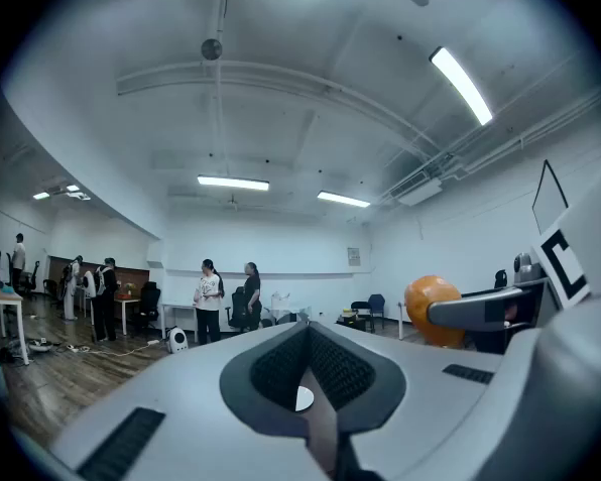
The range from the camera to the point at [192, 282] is 328.8 cm.
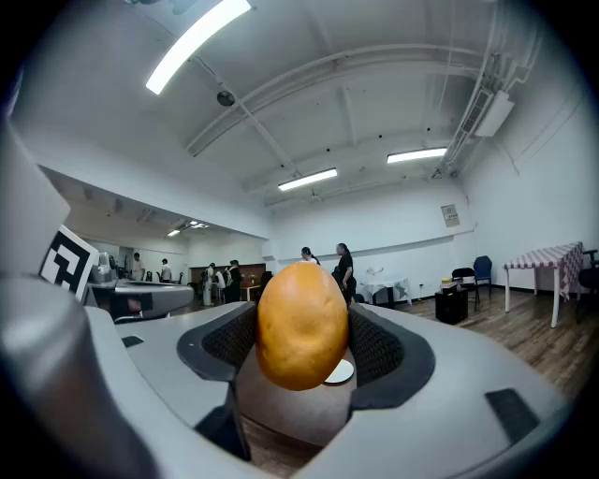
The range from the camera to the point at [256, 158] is 296.0 cm.
